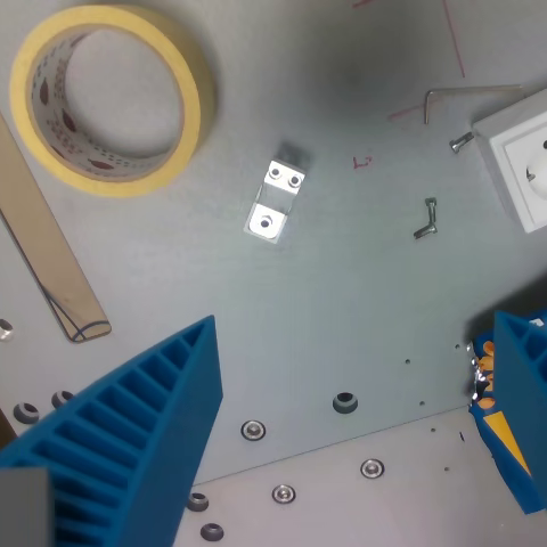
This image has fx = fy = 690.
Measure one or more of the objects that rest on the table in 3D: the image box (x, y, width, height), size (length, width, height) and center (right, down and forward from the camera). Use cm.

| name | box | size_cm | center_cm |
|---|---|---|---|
| yellow masking tape roll | [10, 6, 205, 191] | [9.9, 9.4, 5.4] | [-8.2, -9.6, 39.7] |
| metal bracket | [244, 160, 61, 84] | [5.0, 2.2, 3.3] | [0.2, -4.6, 41.8] |

